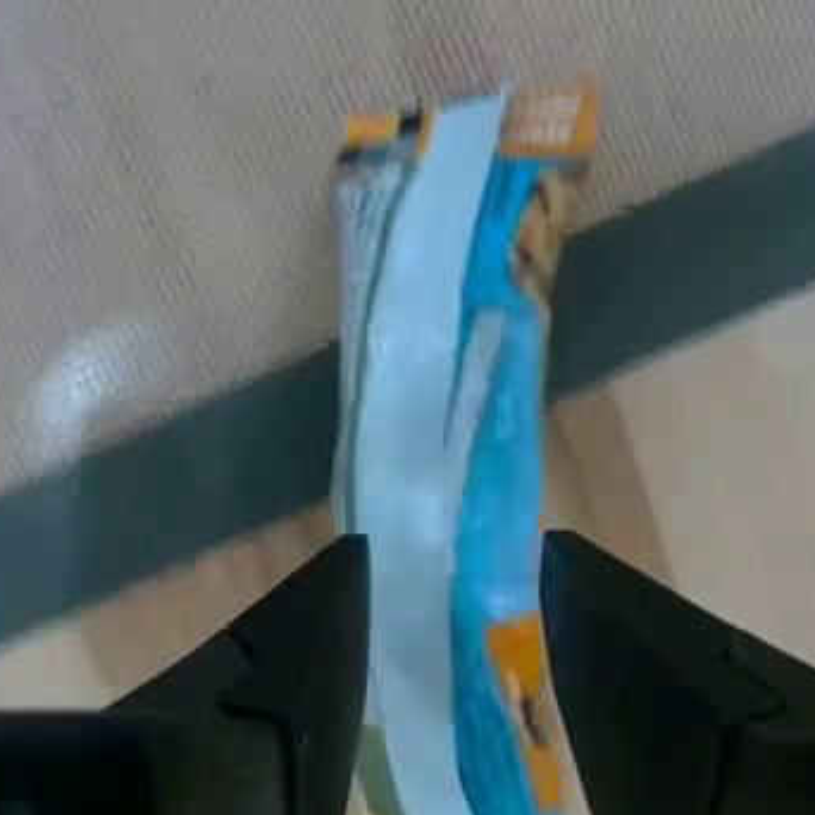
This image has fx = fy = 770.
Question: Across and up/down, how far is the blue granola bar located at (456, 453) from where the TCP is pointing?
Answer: 0.000 m to the left, then 0.011 m up

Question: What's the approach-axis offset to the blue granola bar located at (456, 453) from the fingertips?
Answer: 0.016 m

